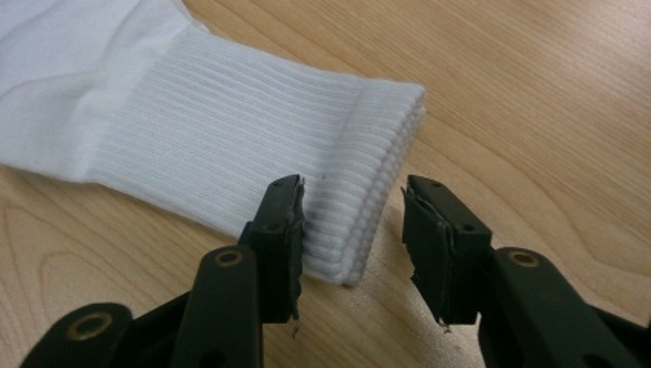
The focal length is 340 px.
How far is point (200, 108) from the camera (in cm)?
12.6
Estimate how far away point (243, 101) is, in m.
0.126
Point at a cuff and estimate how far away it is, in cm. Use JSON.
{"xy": [346, 230], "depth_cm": 10.0}
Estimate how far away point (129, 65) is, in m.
0.133
